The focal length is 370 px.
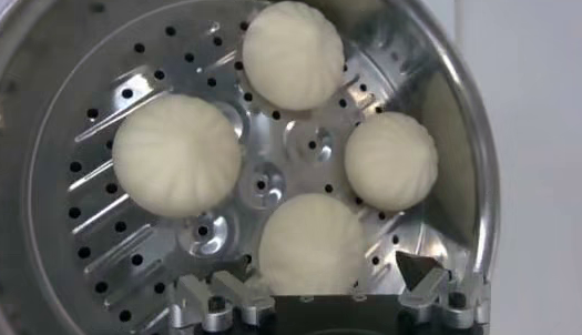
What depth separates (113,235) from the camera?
232 millimetres

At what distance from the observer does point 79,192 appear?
231 mm

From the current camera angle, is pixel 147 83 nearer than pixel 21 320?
No

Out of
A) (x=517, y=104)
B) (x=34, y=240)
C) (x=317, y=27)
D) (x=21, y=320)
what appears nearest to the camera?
(x=21, y=320)

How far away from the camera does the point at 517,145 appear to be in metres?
0.526

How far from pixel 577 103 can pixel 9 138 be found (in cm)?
72.1

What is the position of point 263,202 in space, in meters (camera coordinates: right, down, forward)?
(-0.020, 0.025, 0.265)

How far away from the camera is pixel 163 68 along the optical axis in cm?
26.1

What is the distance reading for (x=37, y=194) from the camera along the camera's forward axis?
0.220 meters

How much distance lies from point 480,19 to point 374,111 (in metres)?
0.346

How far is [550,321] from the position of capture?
49.9cm

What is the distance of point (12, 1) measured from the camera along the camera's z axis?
174mm

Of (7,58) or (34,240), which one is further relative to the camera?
(34,240)

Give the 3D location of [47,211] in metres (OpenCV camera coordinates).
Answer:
(-0.144, 0.026, 0.221)

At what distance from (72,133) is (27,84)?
0.041m

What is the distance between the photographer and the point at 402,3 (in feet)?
0.806

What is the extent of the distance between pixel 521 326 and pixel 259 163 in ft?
1.517

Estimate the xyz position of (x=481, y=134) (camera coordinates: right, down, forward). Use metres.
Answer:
(0.134, -0.023, 0.251)

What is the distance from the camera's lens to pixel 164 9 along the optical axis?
0.875ft

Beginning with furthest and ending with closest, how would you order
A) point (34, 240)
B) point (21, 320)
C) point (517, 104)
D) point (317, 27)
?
point (517, 104) > point (317, 27) > point (34, 240) > point (21, 320)

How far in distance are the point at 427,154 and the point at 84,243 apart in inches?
9.14

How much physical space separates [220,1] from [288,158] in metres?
0.128

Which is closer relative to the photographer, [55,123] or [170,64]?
[55,123]
